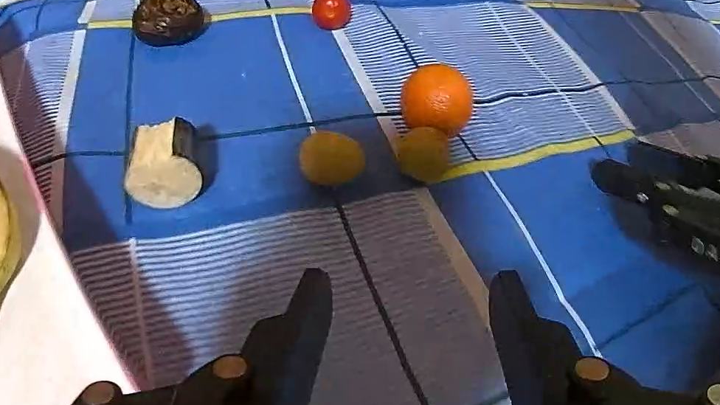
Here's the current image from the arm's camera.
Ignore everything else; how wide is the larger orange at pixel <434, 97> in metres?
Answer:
About 0.036 m
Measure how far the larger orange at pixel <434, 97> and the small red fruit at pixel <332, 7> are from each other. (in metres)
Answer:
About 0.106 m
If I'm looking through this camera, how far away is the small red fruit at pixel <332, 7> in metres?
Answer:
About 0.274 m
